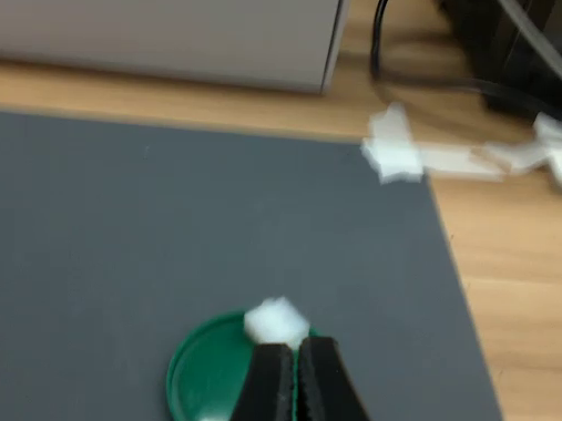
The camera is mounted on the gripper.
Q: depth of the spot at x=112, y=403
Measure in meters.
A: 0.301 meters
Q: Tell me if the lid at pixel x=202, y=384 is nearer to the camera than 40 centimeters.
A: yes
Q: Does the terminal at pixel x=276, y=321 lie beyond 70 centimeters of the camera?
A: no
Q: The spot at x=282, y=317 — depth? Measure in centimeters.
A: 34.2 centimeters
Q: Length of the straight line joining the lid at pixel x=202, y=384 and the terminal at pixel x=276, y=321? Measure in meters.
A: 0.051 meters
